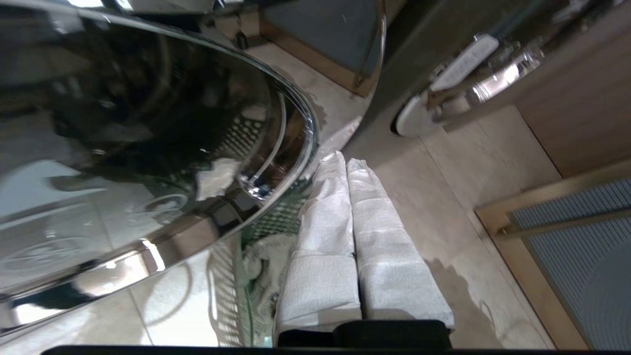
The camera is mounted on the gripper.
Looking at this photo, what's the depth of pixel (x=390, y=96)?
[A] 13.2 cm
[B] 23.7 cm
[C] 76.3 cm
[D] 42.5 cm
D
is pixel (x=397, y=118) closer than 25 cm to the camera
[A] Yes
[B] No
B
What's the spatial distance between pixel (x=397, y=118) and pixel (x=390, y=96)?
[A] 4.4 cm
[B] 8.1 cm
B
